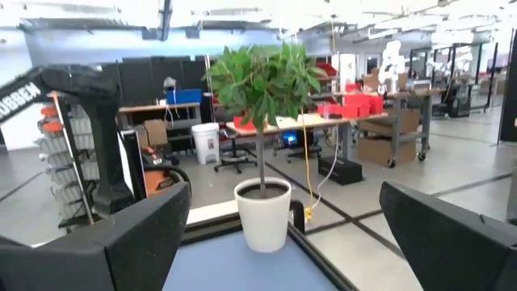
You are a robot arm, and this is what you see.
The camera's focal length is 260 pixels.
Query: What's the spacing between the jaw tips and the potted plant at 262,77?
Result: 40.1 cm
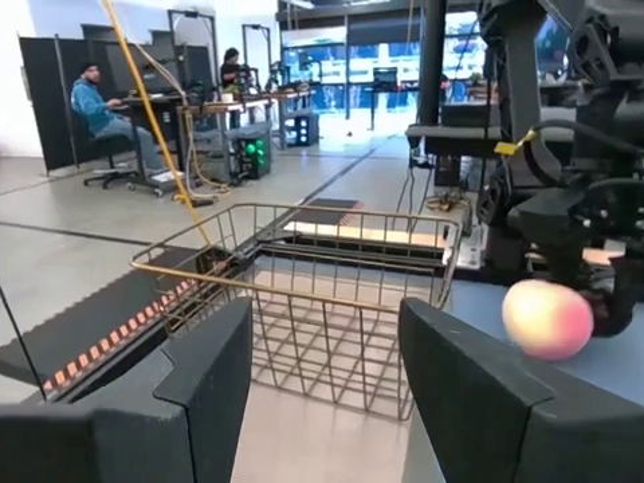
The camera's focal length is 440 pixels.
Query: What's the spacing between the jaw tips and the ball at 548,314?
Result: 38.0 cm
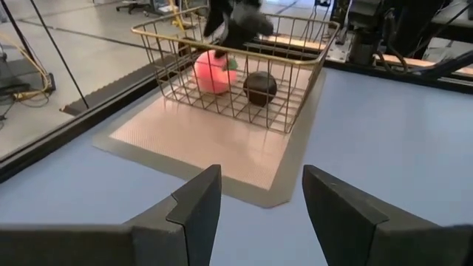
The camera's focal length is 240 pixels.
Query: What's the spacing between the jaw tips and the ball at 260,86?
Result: 29.9 cm
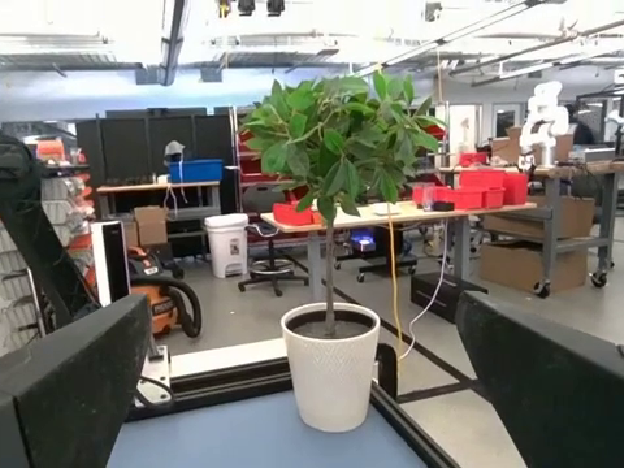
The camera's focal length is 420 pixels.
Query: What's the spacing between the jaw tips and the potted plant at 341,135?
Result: 37.8 cm
